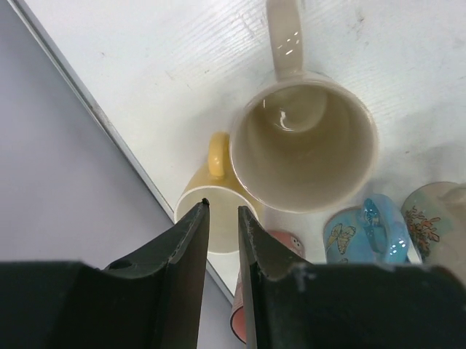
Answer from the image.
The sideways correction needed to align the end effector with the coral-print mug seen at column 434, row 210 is 8.1 inches to the right.
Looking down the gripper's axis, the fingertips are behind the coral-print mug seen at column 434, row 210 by 3.0 inches.
